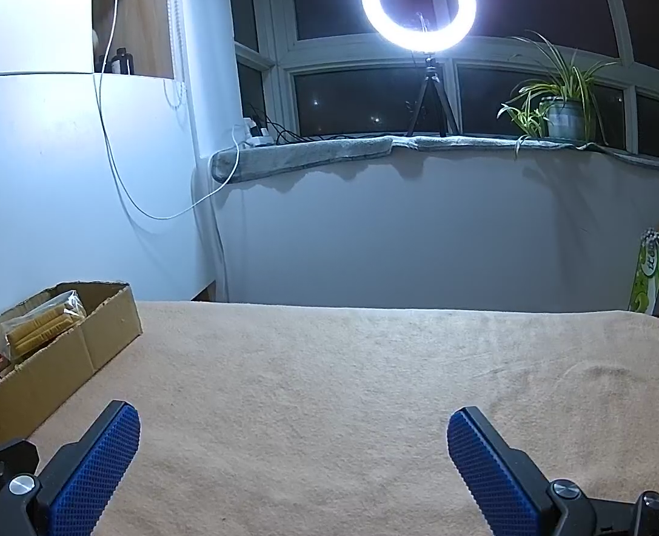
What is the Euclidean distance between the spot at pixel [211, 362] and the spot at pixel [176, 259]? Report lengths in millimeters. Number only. 502
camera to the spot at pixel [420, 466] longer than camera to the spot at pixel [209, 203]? No.
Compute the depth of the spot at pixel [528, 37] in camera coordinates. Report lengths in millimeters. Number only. 1208
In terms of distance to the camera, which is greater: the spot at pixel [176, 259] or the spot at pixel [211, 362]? spot at pixel [176, 259]
